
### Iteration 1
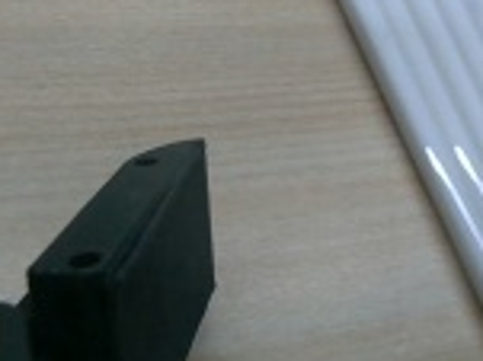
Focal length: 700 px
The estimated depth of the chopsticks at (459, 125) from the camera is 13.5 centimeters.
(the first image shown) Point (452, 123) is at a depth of 13.5 centimeters.

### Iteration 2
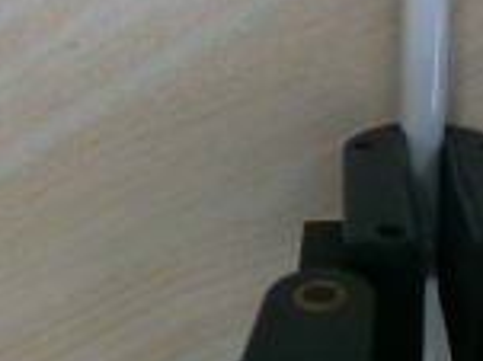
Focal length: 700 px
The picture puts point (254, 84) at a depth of 10.6 centimeters.

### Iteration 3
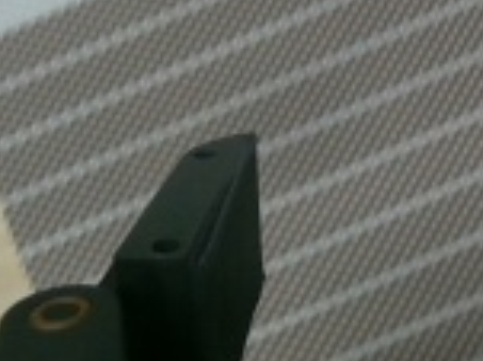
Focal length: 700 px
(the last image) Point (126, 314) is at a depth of 7.6 centimeters.
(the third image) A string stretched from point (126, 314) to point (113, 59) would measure 10.6 centimeters.
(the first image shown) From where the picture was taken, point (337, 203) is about 12.7 centimeters away.
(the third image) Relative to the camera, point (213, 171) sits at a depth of 8.9 centimeters.
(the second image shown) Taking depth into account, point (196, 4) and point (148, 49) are 1.0 centimeters apart.
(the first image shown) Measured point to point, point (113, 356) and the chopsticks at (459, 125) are 9.0 centimeters apart.
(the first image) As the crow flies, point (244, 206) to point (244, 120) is 1.8 centimeters.
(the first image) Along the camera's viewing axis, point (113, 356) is 7.0 centimeters out.
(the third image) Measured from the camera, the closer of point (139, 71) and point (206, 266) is point (206, 266).
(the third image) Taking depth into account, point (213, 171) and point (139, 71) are 8.6 centimeters apart.
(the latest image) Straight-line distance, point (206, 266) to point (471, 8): 11.1 centimeters.
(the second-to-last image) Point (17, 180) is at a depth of 11.9 centimeters.
